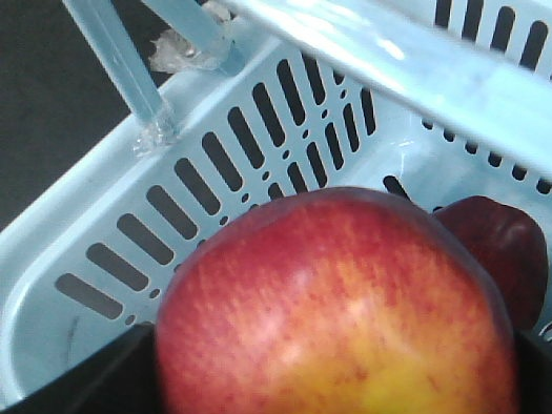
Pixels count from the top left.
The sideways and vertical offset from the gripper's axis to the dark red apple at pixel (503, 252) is 79 millimeters right and 24 millimeters down.
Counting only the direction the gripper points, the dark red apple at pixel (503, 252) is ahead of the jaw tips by 123 millimeters.
